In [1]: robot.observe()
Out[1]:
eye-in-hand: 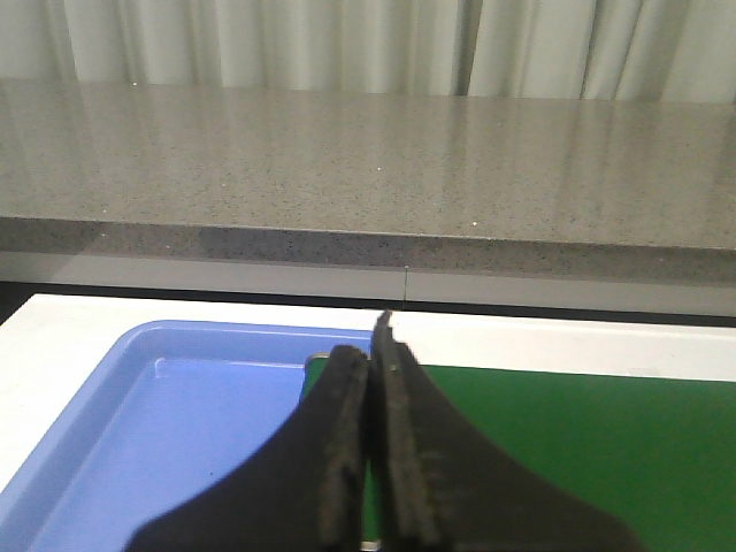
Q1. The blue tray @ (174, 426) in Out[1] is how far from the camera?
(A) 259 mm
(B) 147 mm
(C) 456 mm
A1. (C)

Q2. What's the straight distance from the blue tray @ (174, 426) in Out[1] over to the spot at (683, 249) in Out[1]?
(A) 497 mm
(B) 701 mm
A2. (A)

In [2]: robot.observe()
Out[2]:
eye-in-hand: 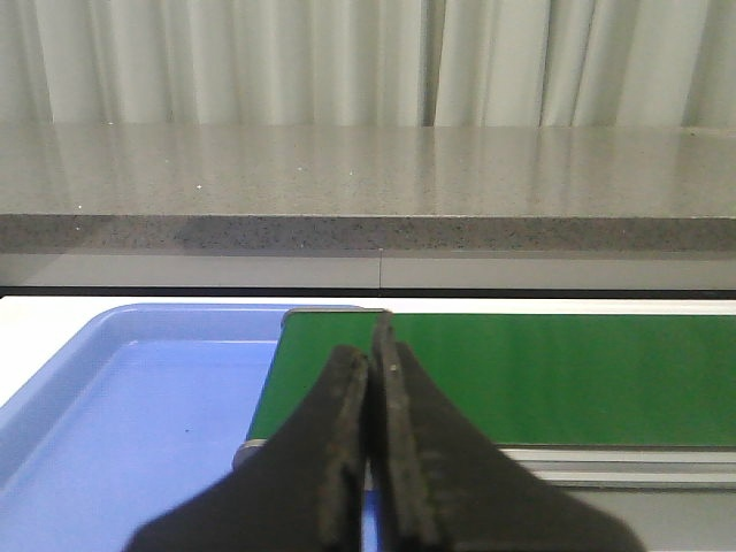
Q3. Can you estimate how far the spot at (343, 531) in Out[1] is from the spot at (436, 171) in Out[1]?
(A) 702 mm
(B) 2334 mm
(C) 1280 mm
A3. (A)

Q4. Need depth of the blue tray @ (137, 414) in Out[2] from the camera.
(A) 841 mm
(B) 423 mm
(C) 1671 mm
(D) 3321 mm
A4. (B)

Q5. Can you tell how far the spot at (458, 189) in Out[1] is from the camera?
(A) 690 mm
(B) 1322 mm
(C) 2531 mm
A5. (A)

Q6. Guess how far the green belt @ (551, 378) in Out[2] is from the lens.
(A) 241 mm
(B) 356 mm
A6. (B)

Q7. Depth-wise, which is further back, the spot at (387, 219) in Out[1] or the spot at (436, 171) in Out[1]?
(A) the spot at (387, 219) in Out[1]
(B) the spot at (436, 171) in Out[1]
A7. (B)

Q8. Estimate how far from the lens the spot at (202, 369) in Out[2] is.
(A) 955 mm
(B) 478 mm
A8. (B)

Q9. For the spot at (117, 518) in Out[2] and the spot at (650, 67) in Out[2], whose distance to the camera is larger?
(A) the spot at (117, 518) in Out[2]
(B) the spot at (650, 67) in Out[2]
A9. (B)

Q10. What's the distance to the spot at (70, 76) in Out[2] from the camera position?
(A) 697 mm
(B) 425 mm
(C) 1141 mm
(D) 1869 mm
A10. (C)

